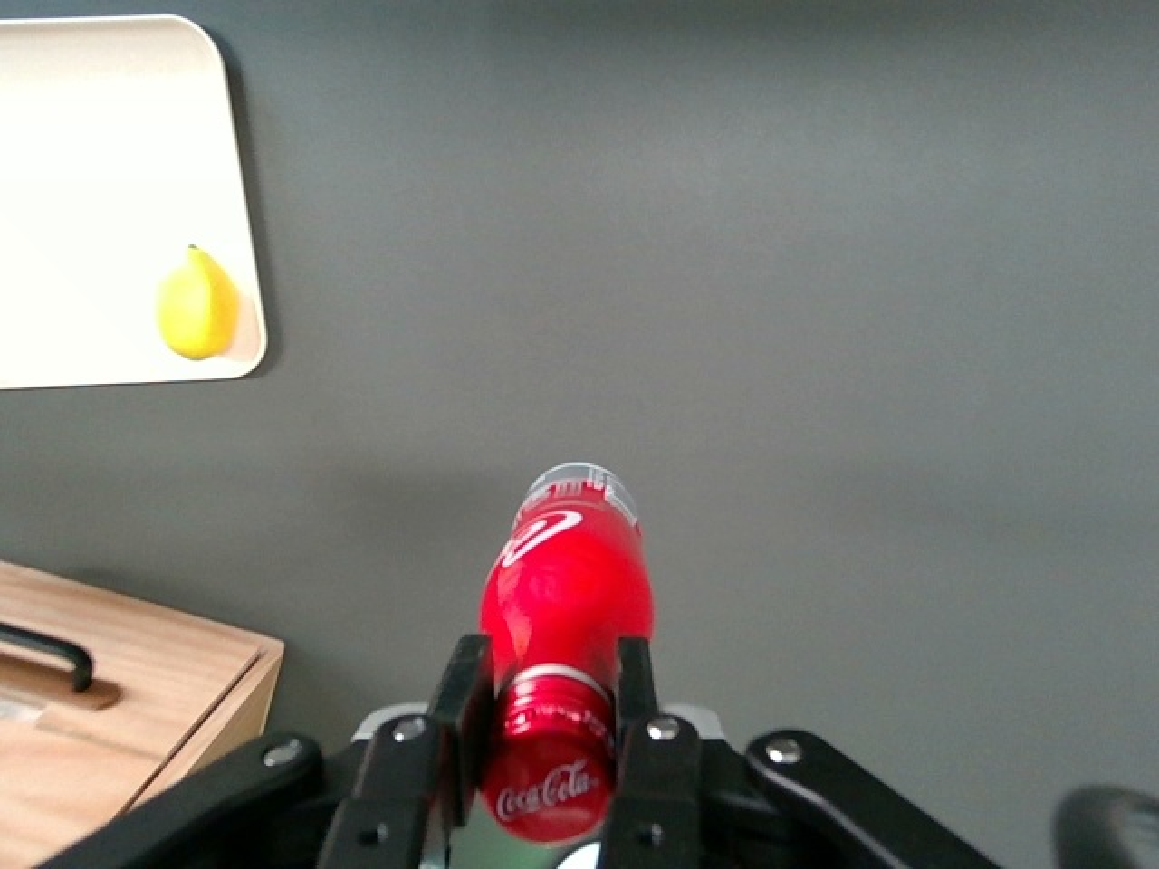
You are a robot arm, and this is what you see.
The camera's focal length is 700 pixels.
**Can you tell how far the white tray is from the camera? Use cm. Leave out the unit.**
52.5

